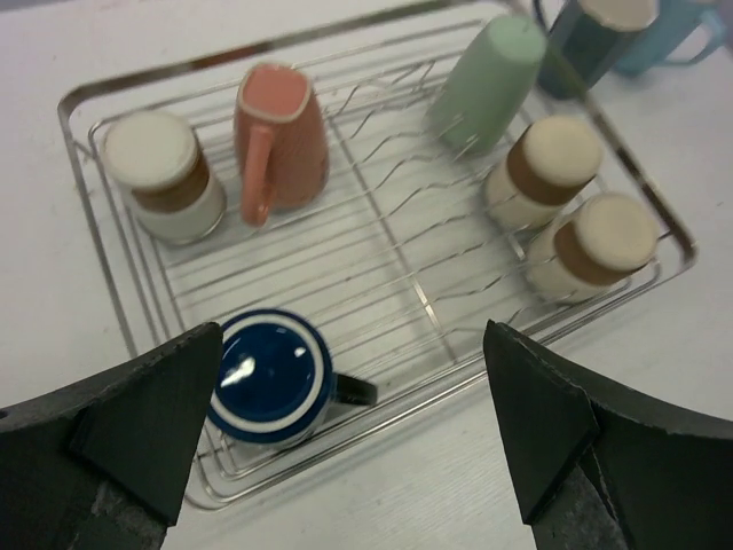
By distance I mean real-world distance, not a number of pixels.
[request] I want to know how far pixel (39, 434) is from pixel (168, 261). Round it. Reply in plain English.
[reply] I get 35 centimeters.
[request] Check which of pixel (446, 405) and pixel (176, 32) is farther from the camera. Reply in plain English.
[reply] My answer is pixel (176, 32).
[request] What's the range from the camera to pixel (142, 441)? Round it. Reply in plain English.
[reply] 10 centimeters or so.
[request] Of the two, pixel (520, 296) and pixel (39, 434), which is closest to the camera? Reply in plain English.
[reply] Pretty sure it's pixel (39, 434).
